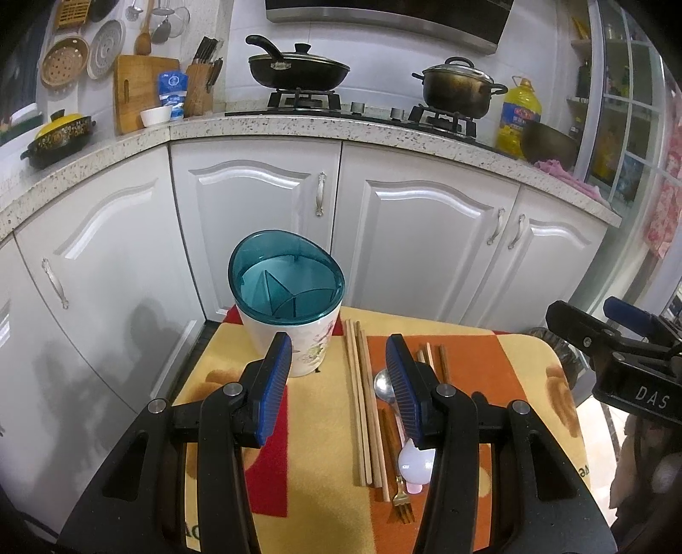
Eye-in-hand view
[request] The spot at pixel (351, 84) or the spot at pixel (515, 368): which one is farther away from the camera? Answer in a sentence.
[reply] Given the spot at pixel (351, 84) and the spot at pixel (515, 368), the farther one from the lens is the spot at pixel (351, 84).
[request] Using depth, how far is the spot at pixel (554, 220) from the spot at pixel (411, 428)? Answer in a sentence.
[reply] A straight line from the spot at pixel (554, 220) to the spot at pixel (411, 428) would be 76.7 cm long.
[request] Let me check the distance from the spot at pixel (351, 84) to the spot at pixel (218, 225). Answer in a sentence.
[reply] Measured in 3D, the distance from the spot at pixel (351, 84) to the spot at pixel (218, 225) is 76.0 cm.
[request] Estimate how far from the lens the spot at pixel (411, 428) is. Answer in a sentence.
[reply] The z-distance from the camera to the spot at pixel (411, 428) is 7.2 cm.
